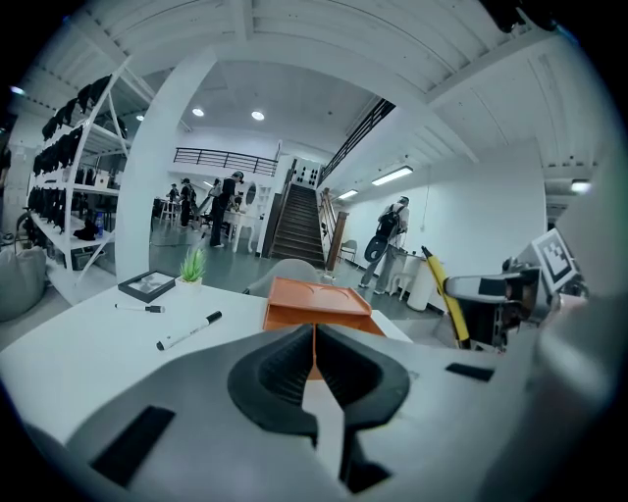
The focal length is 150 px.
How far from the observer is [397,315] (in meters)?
1.625

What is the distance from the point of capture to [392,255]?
241.7 centimetres

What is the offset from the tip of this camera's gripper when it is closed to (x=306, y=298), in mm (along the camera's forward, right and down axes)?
(226, -23, 59)

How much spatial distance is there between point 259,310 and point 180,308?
0.190 meters

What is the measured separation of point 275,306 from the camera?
293mm

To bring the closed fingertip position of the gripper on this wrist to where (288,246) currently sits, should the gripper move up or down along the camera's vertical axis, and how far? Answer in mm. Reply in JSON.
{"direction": "up", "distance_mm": 150}

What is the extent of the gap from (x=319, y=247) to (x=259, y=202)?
1.797 meters

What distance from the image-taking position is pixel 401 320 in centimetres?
150.5

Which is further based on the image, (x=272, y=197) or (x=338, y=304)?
(x=272, y=197)

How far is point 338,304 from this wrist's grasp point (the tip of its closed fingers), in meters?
0.249

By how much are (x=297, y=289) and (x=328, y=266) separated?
278.1 cm

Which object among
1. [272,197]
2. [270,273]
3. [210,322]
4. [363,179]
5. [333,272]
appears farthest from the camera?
[363,179]

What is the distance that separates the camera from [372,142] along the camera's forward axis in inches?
86.21

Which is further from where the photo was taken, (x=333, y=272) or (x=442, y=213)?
(x=333, y=272)

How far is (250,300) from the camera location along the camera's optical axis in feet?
1.274

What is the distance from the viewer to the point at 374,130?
211.8cm

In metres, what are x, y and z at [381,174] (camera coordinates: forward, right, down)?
(3.243, 1.686, -1.907)

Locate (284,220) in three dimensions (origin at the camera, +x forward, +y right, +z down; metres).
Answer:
(4.144, -0.832, -0.880)

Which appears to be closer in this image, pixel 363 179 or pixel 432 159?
pixel 432 159

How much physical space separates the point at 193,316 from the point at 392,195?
13.395 ft

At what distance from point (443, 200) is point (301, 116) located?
601.0cm

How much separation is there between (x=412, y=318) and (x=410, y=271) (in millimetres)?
954

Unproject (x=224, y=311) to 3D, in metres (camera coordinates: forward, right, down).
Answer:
(0.304, -0.209, 0.143)

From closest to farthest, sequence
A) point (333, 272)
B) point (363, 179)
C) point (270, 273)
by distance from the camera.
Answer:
point (270, 273) < point (333, 272) < point (363, 179)

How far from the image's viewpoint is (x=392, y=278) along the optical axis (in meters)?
2.414

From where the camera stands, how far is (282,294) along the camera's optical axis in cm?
32.3

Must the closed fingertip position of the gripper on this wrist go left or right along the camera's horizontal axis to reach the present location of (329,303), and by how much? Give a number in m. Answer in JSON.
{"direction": "right", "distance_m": 0.030}
